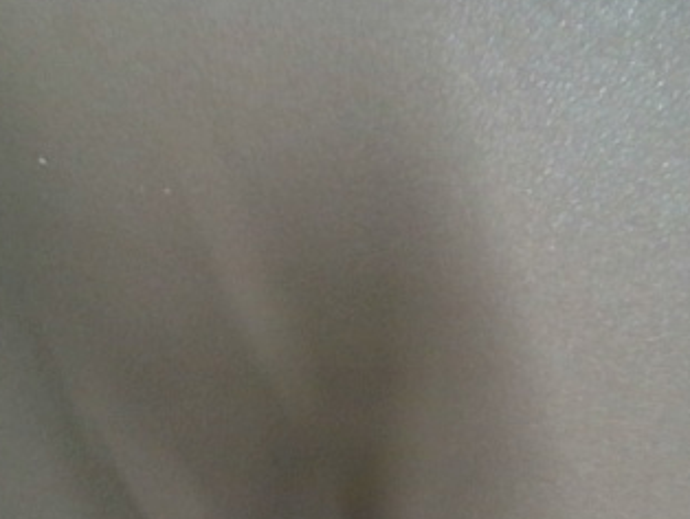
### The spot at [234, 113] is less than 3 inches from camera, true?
no

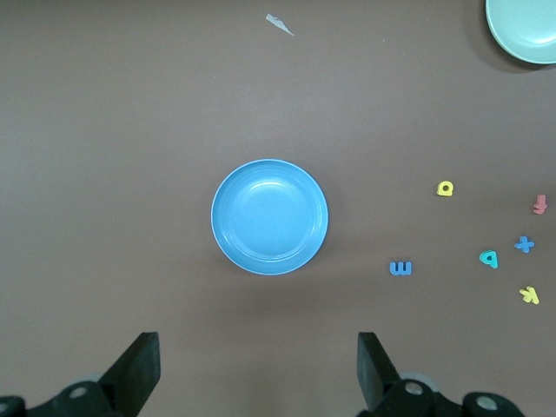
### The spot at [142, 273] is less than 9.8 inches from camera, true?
no

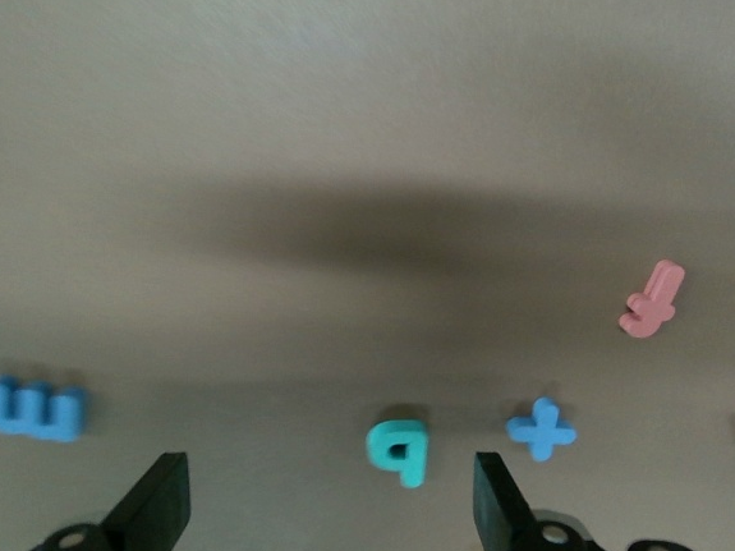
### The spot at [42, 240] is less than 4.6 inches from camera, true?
no

